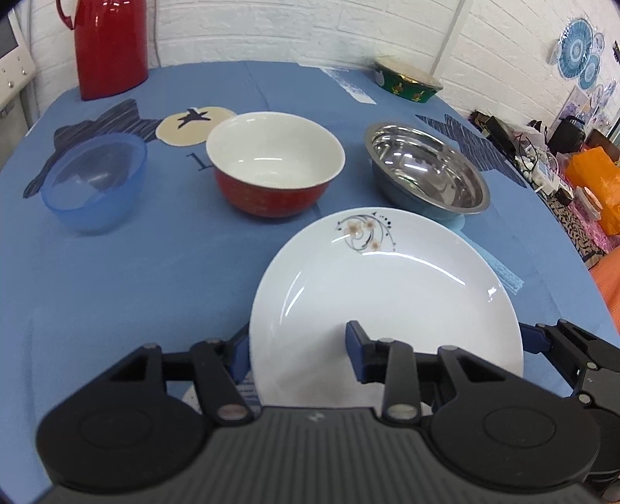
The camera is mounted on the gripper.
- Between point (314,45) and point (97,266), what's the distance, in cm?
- about 58.1 centimeters
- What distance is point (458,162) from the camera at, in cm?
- about 29.7 centimeters
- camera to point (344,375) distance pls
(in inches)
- about 5.7 inches
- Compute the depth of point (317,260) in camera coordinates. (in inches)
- about 6.7 inches
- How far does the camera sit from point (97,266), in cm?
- about 17.0 centimeters
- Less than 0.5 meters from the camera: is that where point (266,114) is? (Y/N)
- Y
